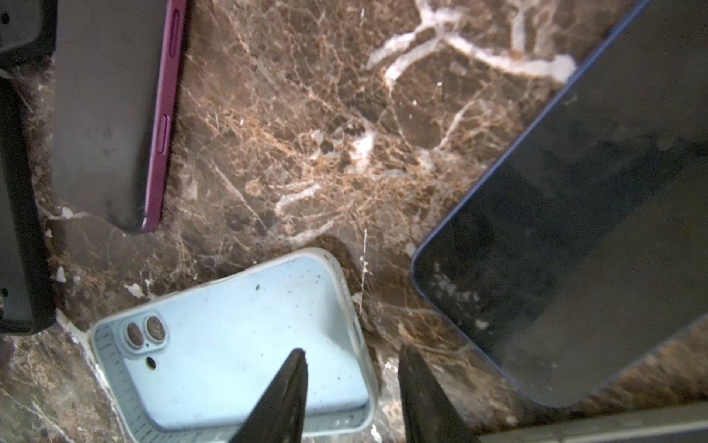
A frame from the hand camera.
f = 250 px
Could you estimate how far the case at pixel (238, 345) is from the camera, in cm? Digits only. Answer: 12.4
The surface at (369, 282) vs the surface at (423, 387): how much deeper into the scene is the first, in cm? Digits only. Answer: 3.3
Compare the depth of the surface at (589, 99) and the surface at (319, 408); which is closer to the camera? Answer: surface at (589, 99)
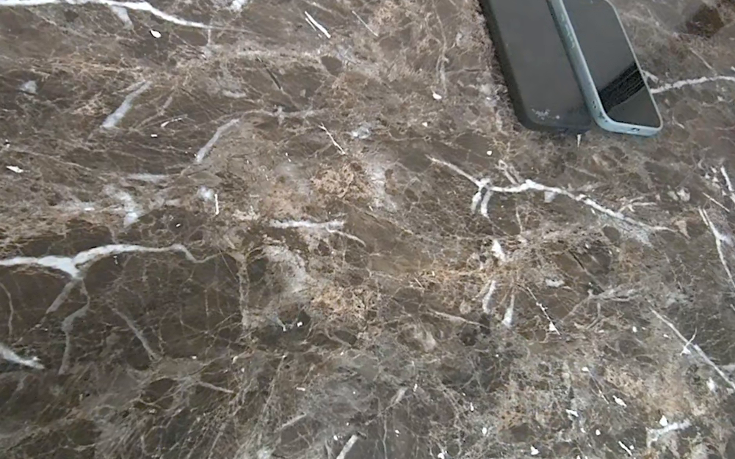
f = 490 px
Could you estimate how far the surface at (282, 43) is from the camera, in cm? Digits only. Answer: 34.6
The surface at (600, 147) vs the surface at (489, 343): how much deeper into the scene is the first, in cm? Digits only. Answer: 13.2
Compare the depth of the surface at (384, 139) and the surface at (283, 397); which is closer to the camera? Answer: surface at (283, 397)
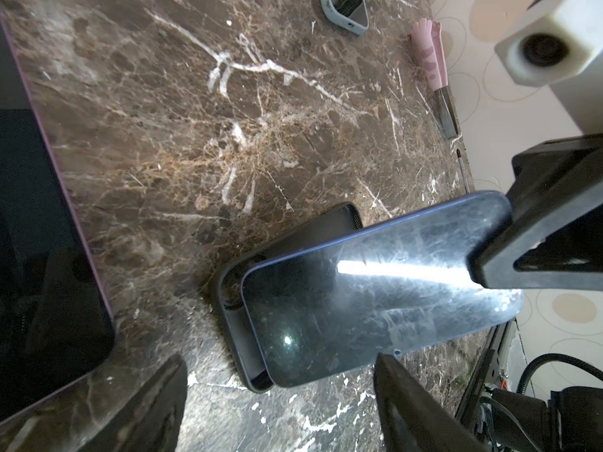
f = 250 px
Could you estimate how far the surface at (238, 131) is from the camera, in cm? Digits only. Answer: 16.7
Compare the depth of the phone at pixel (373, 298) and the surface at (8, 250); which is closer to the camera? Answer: surface at (8, 250)
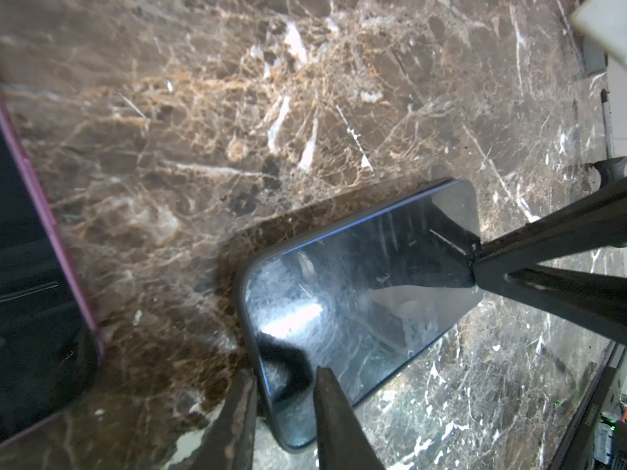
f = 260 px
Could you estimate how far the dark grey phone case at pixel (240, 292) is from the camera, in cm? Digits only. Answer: 8.4
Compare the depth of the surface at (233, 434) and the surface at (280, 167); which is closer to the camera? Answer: surface at (233, 434)
